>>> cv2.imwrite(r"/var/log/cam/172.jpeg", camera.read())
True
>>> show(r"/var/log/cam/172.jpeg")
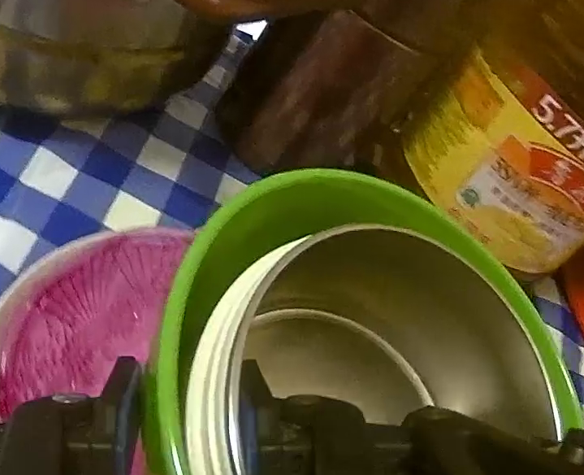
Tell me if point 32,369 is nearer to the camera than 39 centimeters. yes
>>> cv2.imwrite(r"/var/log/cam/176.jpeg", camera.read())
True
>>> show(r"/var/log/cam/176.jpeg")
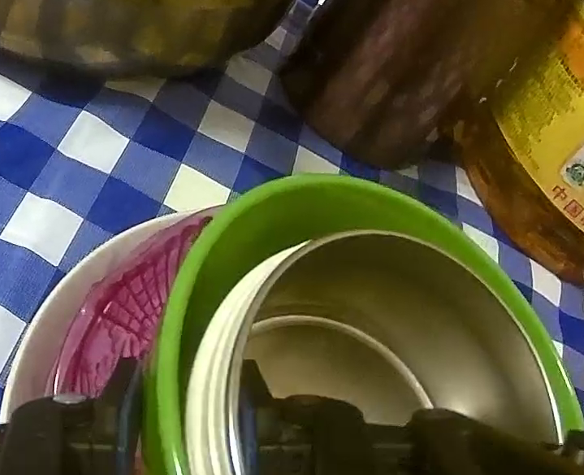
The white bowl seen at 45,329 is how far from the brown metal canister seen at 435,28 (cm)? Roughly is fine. Straight line: 24 centimeters.
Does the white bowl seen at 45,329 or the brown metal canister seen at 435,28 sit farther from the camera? The brown metal canister is further away.
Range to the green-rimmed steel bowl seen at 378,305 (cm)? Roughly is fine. 19 centimeters, roughly.
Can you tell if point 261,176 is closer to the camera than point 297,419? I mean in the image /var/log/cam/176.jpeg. no
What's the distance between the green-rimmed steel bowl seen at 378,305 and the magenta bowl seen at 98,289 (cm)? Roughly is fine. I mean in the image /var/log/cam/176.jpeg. Approximately 9 centimeters.
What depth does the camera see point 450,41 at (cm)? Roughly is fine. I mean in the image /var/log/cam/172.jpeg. The camera is 35 centimeters from point 450,41.
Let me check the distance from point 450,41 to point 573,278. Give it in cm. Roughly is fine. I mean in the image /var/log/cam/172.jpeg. Just about 26 centimeters.
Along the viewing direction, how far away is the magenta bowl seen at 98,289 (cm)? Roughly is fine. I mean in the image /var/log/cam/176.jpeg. Depth: 18 centimeters.
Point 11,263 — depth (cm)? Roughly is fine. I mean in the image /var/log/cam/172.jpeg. Looks like 28 centimeters.
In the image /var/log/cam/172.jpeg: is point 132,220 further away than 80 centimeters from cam no
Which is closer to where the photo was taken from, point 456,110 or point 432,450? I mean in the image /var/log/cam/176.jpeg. Point 432,450, it seems.
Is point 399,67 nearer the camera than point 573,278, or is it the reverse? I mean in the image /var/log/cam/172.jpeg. I'd say point 399,67.
